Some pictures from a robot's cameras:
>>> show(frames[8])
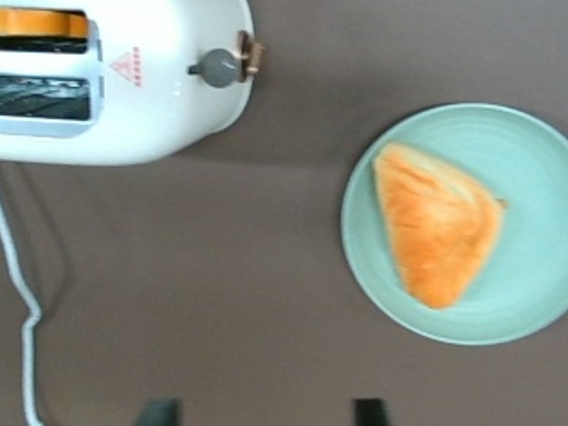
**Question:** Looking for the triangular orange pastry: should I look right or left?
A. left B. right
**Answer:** B

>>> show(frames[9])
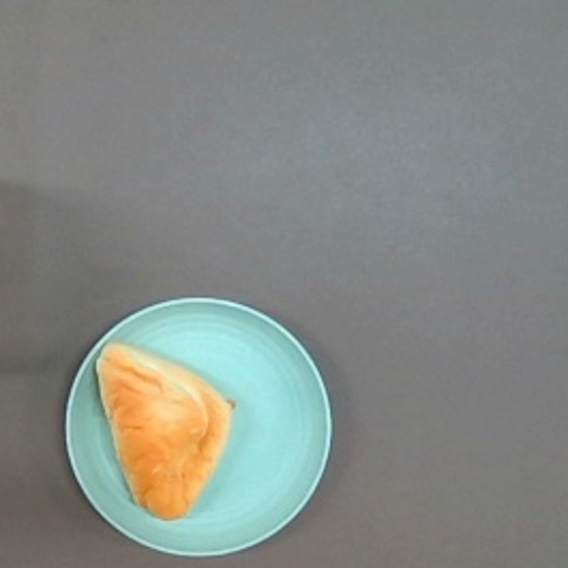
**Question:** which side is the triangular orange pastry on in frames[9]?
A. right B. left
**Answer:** B

